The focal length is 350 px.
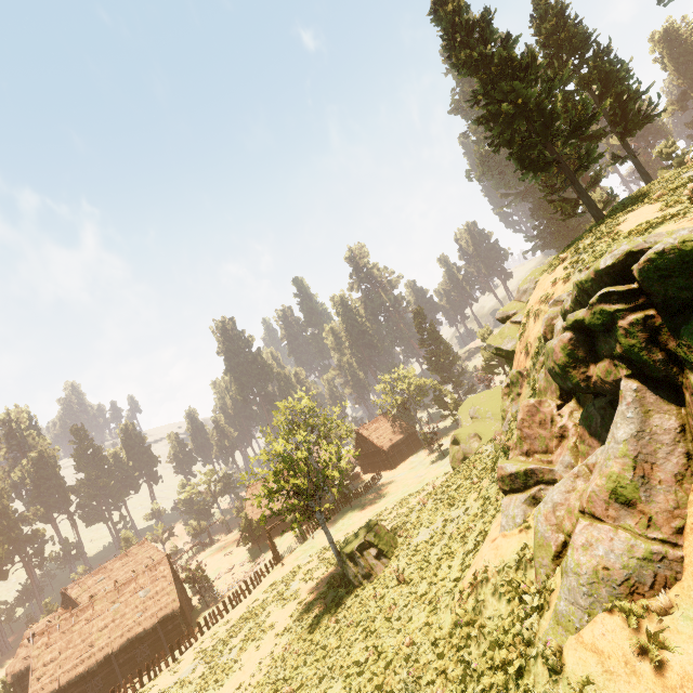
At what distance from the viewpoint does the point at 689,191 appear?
12.6 m

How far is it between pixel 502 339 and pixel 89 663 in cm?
4546

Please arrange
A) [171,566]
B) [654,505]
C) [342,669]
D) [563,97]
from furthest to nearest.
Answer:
[171,566] → [563,97] → [342,669] → [654,505]

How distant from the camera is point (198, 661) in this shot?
25359 mm

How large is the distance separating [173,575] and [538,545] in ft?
155

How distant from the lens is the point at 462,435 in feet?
98.6

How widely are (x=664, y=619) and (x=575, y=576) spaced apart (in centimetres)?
124

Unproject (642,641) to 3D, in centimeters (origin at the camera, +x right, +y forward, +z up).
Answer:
(469, 548, -467)

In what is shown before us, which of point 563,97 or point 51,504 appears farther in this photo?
point 51,504

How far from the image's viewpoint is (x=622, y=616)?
5.95 meters

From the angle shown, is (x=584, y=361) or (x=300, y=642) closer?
(x=584, y=361)

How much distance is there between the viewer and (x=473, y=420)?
31.1 m

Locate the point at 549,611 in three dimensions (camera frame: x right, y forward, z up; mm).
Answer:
(4177, 7129, -5447)

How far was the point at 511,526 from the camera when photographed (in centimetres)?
1123

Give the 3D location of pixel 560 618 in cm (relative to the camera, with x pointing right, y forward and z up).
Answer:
(401, 650, -511)

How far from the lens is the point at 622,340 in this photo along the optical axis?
23.4ft

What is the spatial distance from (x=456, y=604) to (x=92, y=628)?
40918mm

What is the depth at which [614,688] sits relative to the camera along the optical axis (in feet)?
17.9

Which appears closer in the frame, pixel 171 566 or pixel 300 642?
pixel 300 642

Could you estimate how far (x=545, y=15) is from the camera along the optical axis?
25.2 m

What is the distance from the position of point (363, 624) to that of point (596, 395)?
14551 mm

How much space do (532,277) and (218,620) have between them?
38.0 meters

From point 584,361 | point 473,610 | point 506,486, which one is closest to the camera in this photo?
point 584,361
